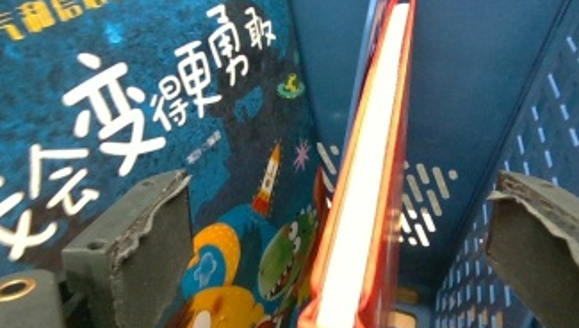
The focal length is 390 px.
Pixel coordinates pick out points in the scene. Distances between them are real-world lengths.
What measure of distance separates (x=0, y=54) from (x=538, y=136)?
20.3 centimetres

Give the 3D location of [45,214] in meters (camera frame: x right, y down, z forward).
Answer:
(-0.070, 0.015, 0.114)

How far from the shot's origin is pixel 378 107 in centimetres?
11.2

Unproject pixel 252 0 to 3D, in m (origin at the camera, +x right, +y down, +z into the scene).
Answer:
(-0.017, -0.077, 0.183)

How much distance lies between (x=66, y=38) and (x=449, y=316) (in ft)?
0.875

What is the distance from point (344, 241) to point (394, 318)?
0.280 meters

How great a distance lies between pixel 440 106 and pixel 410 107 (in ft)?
0.058

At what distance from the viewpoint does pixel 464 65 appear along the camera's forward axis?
0.672ft

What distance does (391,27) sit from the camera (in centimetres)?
16.0

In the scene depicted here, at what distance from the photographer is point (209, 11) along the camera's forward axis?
161 mm

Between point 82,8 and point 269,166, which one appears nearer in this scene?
point 82,8

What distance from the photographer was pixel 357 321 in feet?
0.198

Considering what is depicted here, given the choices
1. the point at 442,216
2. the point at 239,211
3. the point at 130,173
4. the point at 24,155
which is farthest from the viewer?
the point at 442,216

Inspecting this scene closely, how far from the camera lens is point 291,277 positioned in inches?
10.22

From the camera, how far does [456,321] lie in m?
0.240

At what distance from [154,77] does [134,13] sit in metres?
0.022

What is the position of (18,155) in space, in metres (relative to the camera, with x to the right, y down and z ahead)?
(-0.072, -0.002, 0.106)

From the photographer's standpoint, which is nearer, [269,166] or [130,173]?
[130,173]

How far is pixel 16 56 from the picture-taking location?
103mm

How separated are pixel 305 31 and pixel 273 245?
0.415 feet

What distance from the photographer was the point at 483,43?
0.639ft

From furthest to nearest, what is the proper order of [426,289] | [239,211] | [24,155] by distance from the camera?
[426,289], [239,211], [24,155]
